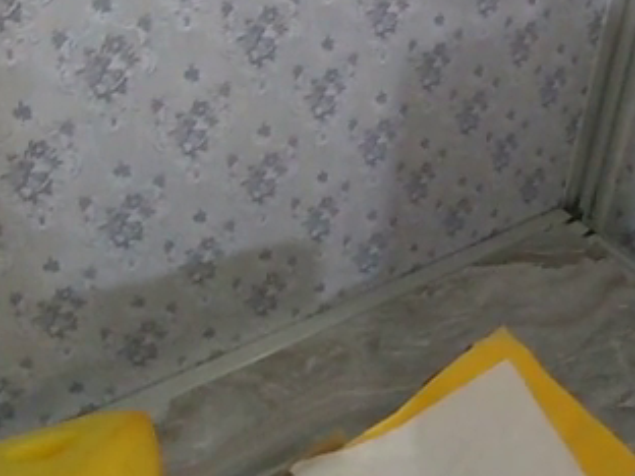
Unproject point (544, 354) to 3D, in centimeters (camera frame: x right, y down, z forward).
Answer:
(21.5, 11.1, 75.0)

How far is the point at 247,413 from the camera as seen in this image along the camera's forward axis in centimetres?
70.1

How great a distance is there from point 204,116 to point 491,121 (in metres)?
0.325

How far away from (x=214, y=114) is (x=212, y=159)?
40 mm

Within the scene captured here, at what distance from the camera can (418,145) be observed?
0.767 metres

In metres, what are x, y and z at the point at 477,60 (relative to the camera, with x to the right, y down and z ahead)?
(0.152, -0.170, 0.743)

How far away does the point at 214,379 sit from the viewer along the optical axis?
2.410ft

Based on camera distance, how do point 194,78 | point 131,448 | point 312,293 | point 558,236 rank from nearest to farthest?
1. point 131,448
2. point 194,78
3. point 312,293
4. point 558,236

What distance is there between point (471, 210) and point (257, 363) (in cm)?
29.1

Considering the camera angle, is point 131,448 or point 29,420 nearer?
point 131,448

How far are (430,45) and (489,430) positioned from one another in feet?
1.088

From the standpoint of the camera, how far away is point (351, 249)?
795mm

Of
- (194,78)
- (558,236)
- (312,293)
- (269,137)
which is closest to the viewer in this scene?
(194,78)

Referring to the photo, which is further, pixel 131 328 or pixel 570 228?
pixel 570 228

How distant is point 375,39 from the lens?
26.15 inches

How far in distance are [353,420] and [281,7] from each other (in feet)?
1.134

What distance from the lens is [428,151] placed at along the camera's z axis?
77.9cm

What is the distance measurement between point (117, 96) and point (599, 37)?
1.728 feet

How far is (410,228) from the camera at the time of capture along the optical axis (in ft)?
2.724

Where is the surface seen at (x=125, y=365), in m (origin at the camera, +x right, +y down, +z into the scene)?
(-0.159, 0.105, 0.718)

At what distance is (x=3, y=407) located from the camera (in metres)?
0.675

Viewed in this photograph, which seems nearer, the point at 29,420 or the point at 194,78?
the point at 194,78

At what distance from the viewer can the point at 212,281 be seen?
0.719 m
